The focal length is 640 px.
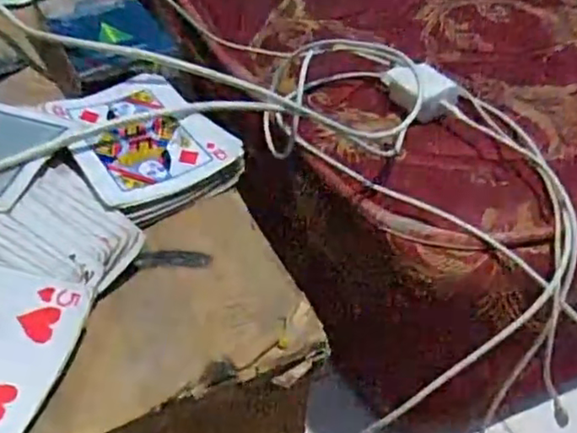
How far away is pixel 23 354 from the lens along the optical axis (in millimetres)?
215

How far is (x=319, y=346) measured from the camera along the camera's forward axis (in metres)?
0.230

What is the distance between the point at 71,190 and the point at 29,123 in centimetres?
5.1

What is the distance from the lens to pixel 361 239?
44.9 cm

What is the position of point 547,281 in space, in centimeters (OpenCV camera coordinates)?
(18.0, 4.5, 43.5)

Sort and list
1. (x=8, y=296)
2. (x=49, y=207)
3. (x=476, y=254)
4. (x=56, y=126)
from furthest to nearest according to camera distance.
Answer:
(x=476, y=254) → (x=56, y=126) → (x=49, y=207) → (x=8, y=296)

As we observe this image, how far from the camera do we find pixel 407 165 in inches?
19.76

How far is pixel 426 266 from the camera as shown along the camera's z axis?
449 mm

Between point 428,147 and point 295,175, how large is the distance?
0.377 ft

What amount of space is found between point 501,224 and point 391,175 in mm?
90

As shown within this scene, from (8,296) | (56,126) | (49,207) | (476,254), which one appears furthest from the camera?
(476,254)

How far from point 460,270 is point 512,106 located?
8.45 inches

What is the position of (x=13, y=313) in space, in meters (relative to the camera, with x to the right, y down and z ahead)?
(-0.095, 0.033, 0.224)

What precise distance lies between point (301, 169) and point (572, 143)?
248 millimetres

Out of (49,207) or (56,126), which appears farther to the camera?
(56,126)

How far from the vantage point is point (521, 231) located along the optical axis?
454mm

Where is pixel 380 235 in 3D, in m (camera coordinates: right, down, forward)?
(0.065, 0.013, 0.447)

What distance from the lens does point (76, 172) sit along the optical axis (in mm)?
278

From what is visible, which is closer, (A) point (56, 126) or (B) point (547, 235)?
(A) point (56, 126)

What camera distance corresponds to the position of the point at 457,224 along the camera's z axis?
0.443m

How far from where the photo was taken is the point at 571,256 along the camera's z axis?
442 mm

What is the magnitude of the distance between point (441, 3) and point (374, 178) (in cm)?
34.1

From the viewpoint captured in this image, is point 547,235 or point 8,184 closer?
point 8,184
